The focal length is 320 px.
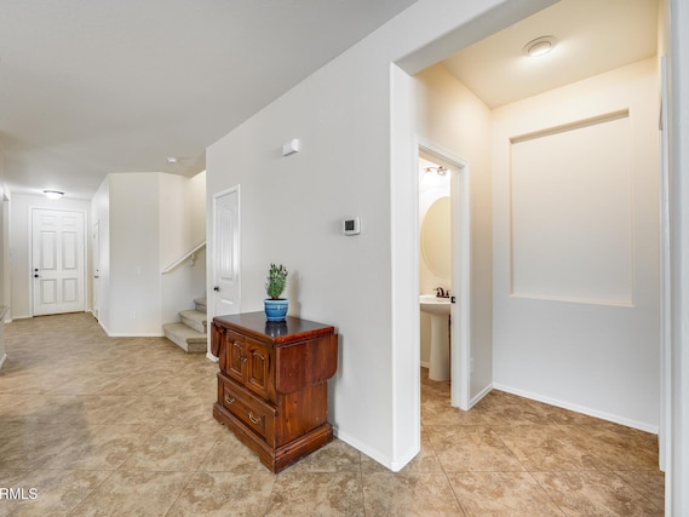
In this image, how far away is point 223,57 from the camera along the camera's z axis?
216 centimetres

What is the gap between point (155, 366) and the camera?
3.66 meters

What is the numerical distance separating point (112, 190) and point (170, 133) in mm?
2341

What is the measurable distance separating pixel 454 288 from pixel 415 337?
2.57 ft

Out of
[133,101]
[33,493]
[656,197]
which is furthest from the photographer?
[133,101]

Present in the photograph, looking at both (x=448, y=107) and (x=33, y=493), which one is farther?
(x=448, y=107)

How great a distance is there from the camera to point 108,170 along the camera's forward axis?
4853 millimetres

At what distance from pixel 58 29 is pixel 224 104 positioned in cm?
114

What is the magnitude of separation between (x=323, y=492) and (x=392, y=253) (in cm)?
130

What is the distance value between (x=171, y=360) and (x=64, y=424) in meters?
1.54

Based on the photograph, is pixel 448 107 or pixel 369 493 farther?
pixel 448 107

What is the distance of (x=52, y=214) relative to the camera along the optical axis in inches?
268

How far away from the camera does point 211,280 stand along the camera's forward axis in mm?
3787

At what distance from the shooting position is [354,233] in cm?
203

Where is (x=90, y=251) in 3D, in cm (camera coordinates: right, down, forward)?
(-567, -16, 713)

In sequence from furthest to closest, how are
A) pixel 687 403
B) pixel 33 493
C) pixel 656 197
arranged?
pixel 656 197, pixel 33 493, pixel 687 403

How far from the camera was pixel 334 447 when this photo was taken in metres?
2.07

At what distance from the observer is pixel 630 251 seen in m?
2.40

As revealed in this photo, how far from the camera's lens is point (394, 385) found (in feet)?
6.08

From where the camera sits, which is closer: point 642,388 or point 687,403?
point 687,403

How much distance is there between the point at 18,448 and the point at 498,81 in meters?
4.18

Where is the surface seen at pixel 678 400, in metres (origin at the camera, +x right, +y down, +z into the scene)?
(1.09, 0.46, 1.08)

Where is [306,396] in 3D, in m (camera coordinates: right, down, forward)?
(-0.23, 0.85, 2.00)
